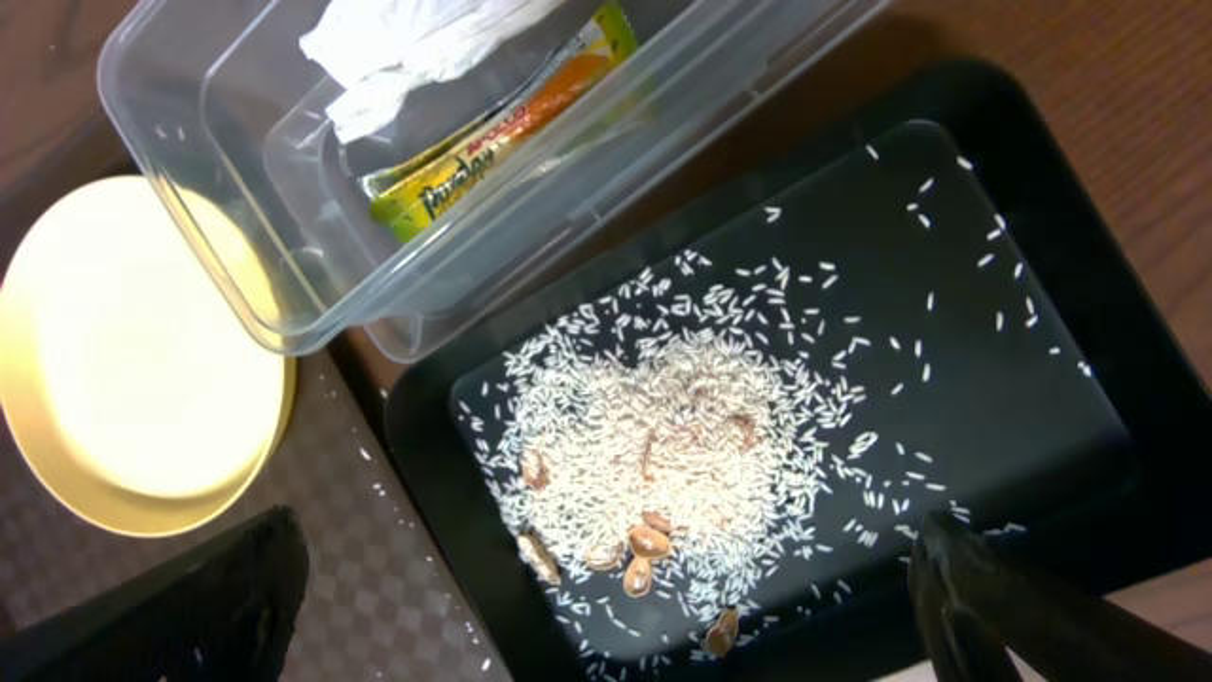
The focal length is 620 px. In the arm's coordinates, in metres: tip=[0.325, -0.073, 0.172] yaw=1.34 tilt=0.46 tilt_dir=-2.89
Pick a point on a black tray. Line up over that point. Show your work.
Black tray: at (1101, 485)
Going straight down, the gripper lands at: (693, 409)
Offset right in the picture ≈ 0.156 m
Offset up in the picture ≈ -0.024 m
Picture right, in the arm's axes = (cos(yaw), sin(yaw)) = (cos(1.34), sin(1.34)) = (0.229, 0.973)
Picture up, in the arm's axes = (-sin(yaw), cos(yaw)) = (-0.973, 0.229)
Move = offset right × picture right + offset up × picture up = 0.156 × (0.229, 0.973) + (-0.024) × (-0.973, 0.229) = (0.059, 0.146) m
Goal = tip + move = (0.325, -0.073) + (0.059, 0.146) = (0.384, 0.073) m
Distance to move = √(0.059² + 0.146²) = 0.157 m
Lined up before the move (within 0.02 m)? 0.157 ≥ 0.02, so no
